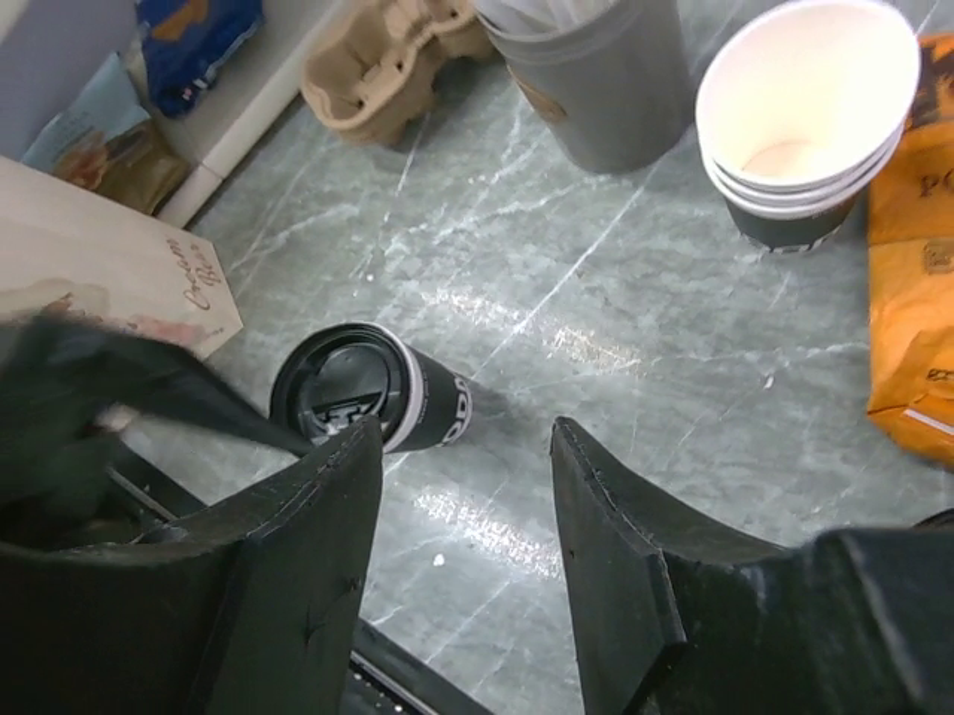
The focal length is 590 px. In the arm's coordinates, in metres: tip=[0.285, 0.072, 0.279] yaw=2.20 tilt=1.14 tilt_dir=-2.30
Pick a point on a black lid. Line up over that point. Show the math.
Black lid: at (346, 373)
Where the gripper would land: (659, 461)
Gap right in the picture ≈ -0.173 m
Gap up in the picture ≈ 0.054 m
Picture right, in the arm's axes = (cos(yaw), sin(yaw)) = (cos(2.20), sin(2.20)) = (-0.589, 0.808)
Picture up, in the arm's axes = (-sin(yaw), cos(yaw)) = (-0.808, -0.589)
Move = gap right * picture right + gap up * picture up = -0.173 * (-0.589, 0.808) + 0.054 * (-0.808, -0.589) = (0.058, -0.172) m
Target = tip + move = (0.285, 0.072) + (0.058, -0.172) = (0.343, -0.100) m
Distance to move = sqrt(0.058^2 + (-0.172)^2) = 0.182 m
Lined up before the move (within 0.02 m)? 0.182 >= 0.02, so no
